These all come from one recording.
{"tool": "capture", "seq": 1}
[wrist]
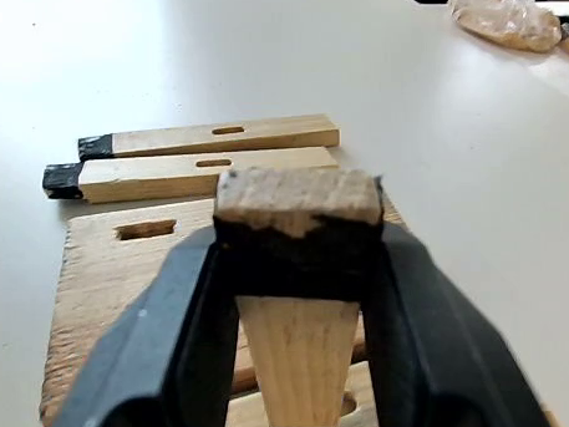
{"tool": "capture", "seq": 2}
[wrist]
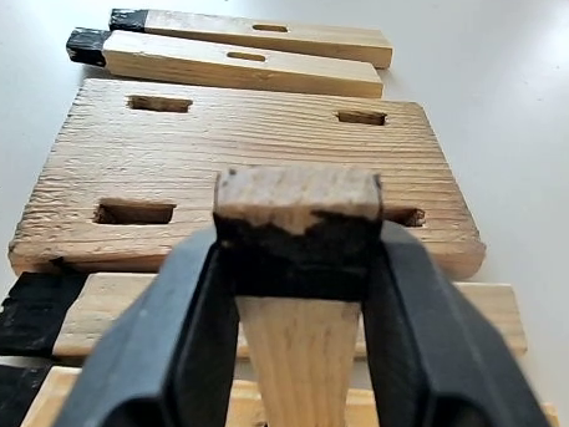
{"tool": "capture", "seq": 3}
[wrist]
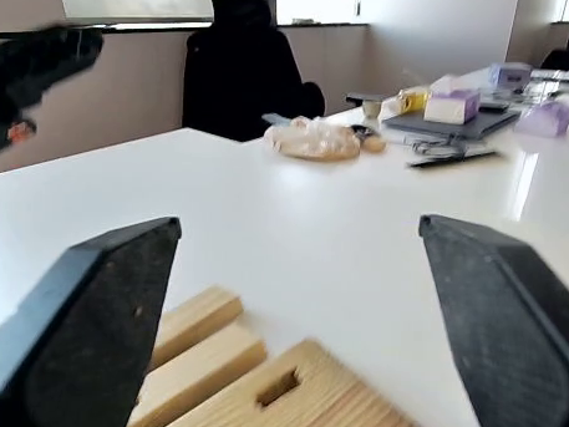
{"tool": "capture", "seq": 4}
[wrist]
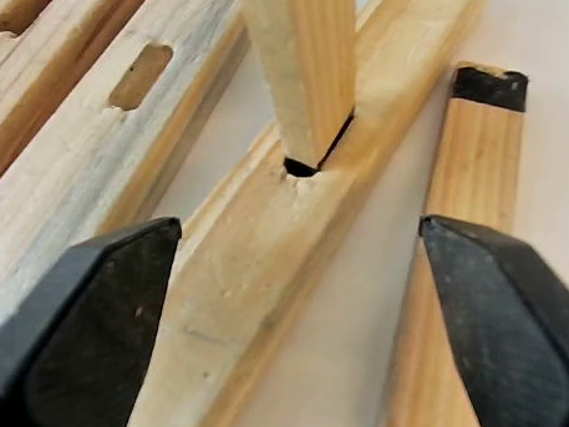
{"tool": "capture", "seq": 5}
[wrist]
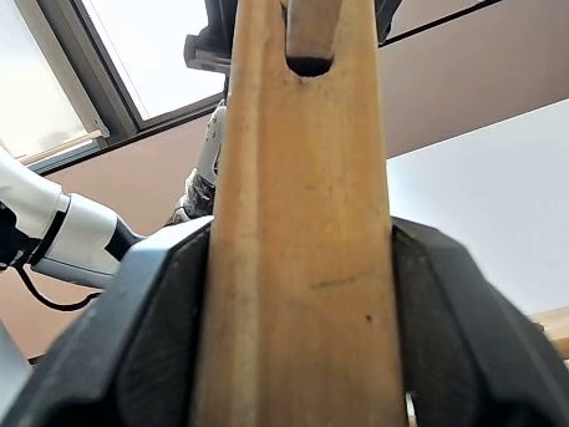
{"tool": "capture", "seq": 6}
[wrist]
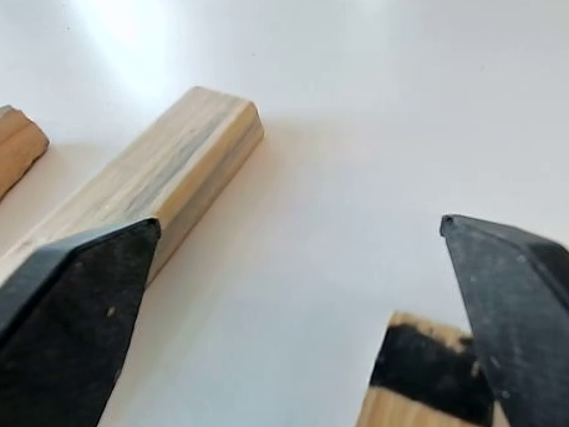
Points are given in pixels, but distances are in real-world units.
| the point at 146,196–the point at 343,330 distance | 81 millimetres. |
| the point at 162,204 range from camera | 133 millimetres. |
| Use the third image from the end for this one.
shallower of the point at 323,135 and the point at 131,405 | The point at 131,405. |
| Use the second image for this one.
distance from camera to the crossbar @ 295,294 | 84 millimetres. |
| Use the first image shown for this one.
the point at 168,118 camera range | 401 millimetres. |
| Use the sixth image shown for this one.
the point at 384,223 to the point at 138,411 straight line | 90 millimetres. |
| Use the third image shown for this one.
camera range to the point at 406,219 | 508 millimetres. |
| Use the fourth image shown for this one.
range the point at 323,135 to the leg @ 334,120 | 7 millimetres. |
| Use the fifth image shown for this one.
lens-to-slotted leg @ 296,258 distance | 82 millimetres. |
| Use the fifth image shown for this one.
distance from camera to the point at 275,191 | 87 millimetres. |
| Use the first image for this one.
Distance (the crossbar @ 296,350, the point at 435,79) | 507 millimetres. |
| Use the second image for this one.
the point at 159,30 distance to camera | 307 millimetres. |
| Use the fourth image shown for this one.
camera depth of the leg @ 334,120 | 113 millimetres. |
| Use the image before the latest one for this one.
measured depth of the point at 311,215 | 85 millimetres. |
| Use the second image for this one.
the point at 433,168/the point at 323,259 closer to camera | The point at 323,259. |
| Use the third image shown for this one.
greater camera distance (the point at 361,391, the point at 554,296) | The point at 361,391. |
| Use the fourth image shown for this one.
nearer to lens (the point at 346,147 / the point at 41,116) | The point at 346,147. |
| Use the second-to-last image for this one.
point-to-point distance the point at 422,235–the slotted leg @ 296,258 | 27 millimetres. |
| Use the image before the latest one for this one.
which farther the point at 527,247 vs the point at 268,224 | The point at 527,247. |
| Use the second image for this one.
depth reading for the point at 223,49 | 298 millimetres. |
